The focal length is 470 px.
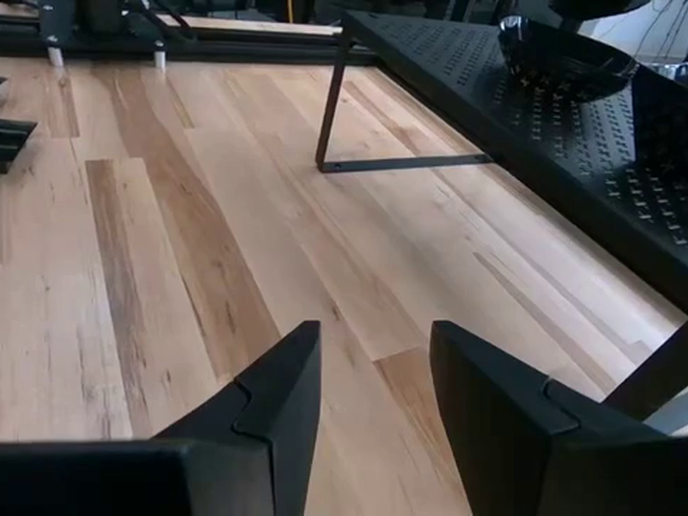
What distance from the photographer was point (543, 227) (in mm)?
436

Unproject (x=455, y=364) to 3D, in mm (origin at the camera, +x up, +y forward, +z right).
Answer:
(-20, 88, 21)

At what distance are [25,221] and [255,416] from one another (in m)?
0.318

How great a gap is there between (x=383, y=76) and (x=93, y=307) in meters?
0.540

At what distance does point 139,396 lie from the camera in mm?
228

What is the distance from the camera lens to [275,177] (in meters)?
0.409

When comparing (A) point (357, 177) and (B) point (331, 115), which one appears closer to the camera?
(B) point (331, 115)

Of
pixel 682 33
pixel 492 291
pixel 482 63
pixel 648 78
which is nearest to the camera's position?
pixel 648 78

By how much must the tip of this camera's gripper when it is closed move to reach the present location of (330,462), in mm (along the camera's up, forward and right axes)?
(-79, 114, -17)

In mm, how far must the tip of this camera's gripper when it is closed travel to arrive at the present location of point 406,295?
218

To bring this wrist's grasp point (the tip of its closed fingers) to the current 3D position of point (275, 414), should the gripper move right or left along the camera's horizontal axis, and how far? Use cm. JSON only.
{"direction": "left", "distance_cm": 2.0}

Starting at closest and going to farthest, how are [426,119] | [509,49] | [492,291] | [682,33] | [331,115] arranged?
[509,49] → [492,291] → [331,115] → [426,119] → [682,33]

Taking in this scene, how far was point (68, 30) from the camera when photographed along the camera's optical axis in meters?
0.502

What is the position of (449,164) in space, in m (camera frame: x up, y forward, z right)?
(0.100, 0.496, 0.112)

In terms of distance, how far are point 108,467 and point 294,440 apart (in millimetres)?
41

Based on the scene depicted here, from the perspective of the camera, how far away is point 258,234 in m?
0.345

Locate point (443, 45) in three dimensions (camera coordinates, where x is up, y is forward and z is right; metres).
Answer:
(0.150, 0.329, 0.070)

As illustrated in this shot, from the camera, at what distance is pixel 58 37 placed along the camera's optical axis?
0.489 m

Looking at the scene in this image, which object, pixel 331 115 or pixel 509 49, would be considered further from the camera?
pixel 331 115

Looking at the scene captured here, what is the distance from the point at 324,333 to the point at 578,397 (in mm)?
222

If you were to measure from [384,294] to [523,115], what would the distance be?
142 mm

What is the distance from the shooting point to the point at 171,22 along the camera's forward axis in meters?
0.619

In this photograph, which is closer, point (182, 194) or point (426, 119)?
point (182, 194)

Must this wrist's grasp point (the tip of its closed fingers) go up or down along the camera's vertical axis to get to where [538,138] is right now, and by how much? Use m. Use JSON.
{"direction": "up", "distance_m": 0.078}

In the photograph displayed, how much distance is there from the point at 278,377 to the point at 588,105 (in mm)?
286

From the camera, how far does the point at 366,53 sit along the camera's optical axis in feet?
2.221

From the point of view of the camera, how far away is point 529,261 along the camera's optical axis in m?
0.387
